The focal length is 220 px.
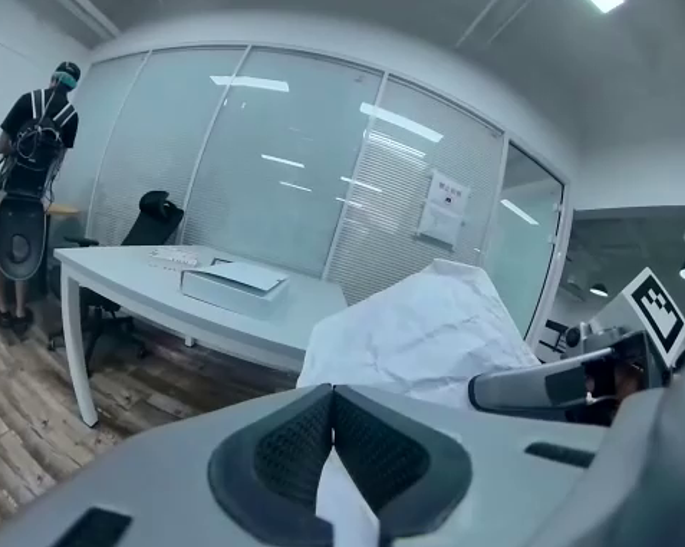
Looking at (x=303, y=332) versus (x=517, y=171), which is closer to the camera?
(x=303, y=332)

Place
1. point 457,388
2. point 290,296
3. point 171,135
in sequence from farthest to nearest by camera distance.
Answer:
point 171,135
point 290,296
point 457,388

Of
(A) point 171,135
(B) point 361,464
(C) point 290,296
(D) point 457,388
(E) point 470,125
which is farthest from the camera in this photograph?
(E) point 470,125

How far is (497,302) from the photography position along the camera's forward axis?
17.4 cm

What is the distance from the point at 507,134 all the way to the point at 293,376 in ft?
8.68

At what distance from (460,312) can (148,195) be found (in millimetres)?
1774

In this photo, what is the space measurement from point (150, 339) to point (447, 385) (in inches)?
72.44

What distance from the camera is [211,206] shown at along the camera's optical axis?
131.3 cm

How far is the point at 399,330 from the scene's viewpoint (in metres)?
0.17

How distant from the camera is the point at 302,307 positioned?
725 mm

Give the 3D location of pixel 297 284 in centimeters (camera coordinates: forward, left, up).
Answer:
(105.8, 22.1, -5.7)

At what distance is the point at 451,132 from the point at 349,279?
1366 mm

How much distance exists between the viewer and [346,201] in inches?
55.24

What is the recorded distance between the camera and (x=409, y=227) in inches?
57.92

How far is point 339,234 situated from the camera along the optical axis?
142.7 centimetres

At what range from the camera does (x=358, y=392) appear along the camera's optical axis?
3.69 inches

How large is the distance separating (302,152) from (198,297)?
1216 millimetres

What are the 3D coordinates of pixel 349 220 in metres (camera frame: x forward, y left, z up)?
(1.423, -0.050, 0.355)

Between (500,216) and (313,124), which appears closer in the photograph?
(313,124)

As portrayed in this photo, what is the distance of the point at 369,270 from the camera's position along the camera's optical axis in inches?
58.27

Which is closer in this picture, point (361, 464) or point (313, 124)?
point (361, 464)

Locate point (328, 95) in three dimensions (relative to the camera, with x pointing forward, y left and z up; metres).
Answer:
(1.288, 0.082, 1.262)

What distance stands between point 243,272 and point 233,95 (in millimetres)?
1513
